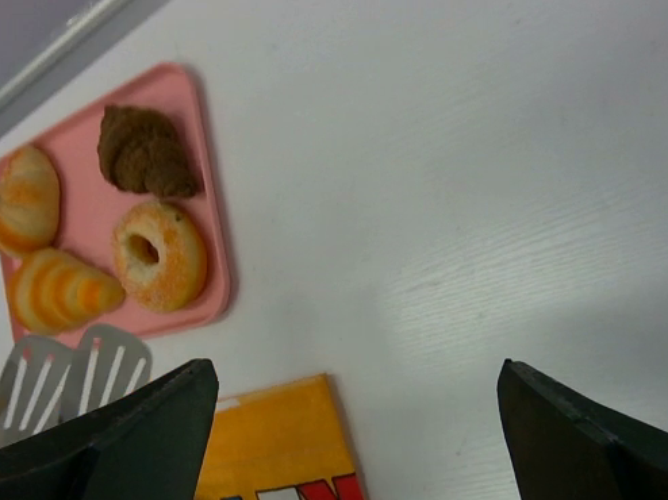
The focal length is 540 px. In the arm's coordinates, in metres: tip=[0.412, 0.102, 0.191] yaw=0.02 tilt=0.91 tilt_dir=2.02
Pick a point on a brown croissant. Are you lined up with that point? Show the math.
Brown croissant: pixel (145, 152)
Spot straight below the gripper: (514, 317)
Gap right in the image ≈ -0.272 m
Gap up in the image ≈ 0.121 m
Image right, in the arm's axes = (cos(yaw), sin(yaw)) = (cos(0.02), sin(0.02)) = (1.000, 0.020)
Image up, in the arm's axes = (-sin(yaw), cos(yaw)) = (-0.020, 1.000)
Move = gap right * image right + gap up * image up = -0.272 * (1.000, 0.020) + 0.121 * (-0.020, 1.000) = (-0.274, 0.116) m
Target = tip + move = (0.412, 0.102) + (-0.274, 0.116) = (0.138, 0.218) m
Length of the move = sqrt((-0.274)^2 + 0.116^2) = 0.298 m
Lined up (within 0.02 m)? 0.298 >= 0.02, so no
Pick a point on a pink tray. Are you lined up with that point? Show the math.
Pink tray: pixel (203, 179)
Spot straight below the gripper: (514, 317)
Gap right in the image ≈ -0.246 m
Gap up in the image ≈ 0.104 m
Image right, in the arm's axes = (cos(yaw), sin(yaw)) = (cos(0.02), sin(0.02)) = (1.000, 0.020)
Image up, in the arm's axes = (-sin(yaw), cos(yaw)) = (-0.020, 1.000)
Move = gap right * image right + gap up * image up = -0.246 * (1.000, 0.020) + 0.104 * (-0.020, 1.000) = (-0.248, 0.099) m
Target = tip + move = (0.412, 0.102) + (-0.248, 0.099) = (0.164, 0.201) m
Length of the move = sqrt((-0.248)^2 + 0.099^2) = 0.267 m
Lined up (within 0.02 m)? 0.267 >= 0.02, so no
